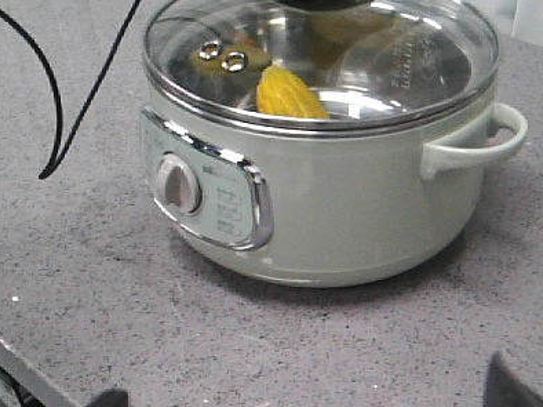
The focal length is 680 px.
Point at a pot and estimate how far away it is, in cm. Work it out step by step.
Pixel: (347, 197)
Edges: (142, 132), (525, 135)
Size in the image = √((525 - 142)² + (135 - 132)²) = 383 px
Actual size ≈ 23.5 cm
Distance from the camera = focal length × actual size / size in the image = 680 × 23.5 / 383 = 41.7 cm
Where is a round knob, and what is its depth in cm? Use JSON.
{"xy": [177, 186], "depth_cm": 42.0}
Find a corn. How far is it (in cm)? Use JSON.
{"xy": [283, 94], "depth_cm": 49.6}
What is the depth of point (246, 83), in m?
0.523
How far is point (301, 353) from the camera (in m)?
0.429
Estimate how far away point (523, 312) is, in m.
0.456
